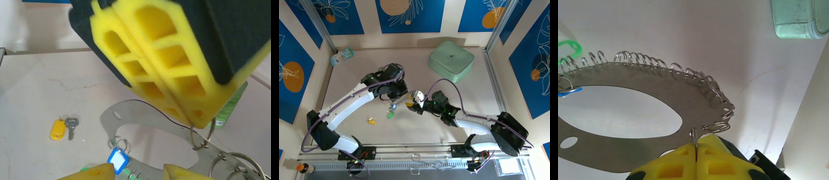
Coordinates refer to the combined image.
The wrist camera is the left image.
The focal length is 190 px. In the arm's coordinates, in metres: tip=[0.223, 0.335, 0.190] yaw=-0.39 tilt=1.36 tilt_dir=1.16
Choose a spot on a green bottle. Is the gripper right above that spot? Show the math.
Green bottle: at (232, 106)
Where the gripper would land: (139, 172)
Error right in the picture ≈ 0.189 m
Error up in the picture ≈ 0.218 m
Picture right, in the arm's axes = (cos(yaw), sin(yaw)) = (cos(-0.39), sin(-0.39)) = (0.925, -0.380)
Picture up, in the arm's axes = (-sin(yaw), cos(yaw)) = (0.380, 0.925)
Move = error right · picture right + error up · picture up = 0.189 · (0.925, -0.380) + 0.218 · (0.380, 0.925) = (0.258, 0.130) m
Target = tip + move = (0.223, 0.335) + (0.258, 0.130) = (0.481, 0.465) m
Length of the move = √(0.258² + 0.130²) = 0.289 m
Lined up (within 0.02 m)? 0.289 ≥ 0.02, so no
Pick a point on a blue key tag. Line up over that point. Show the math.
Blue key tag: at (117, 159)
Where the gripper would land: (139, 172)
Error right in the picture ≈ -0.012 m
Error up in the picture ≈ 0.069 m
Picture right, in the arm's axes = (cos(yaw), sin(yaw)) = (cos(-0.39), sin(-0.39)) = (0.925, -0.380)
Picture up, in the arm's axes = (-sin(yaw), cos(yaw)) = (0.380, 0.925)
Move = error right · picture right + error up · picture up = -0.012 · (0.925, -0.380) + 0.069 · (0.380, 0.925) = (0.015, 0.068) m
Target = tip + move = (0.223, 0.335) + (0.015, 0.068) = (0.238, 0.403) m
Length of the move = √(0.015² + 0.068²) = 0.070 m
Already lined up (within 0.02 m)? 0.070 ≥ 0.02, so no
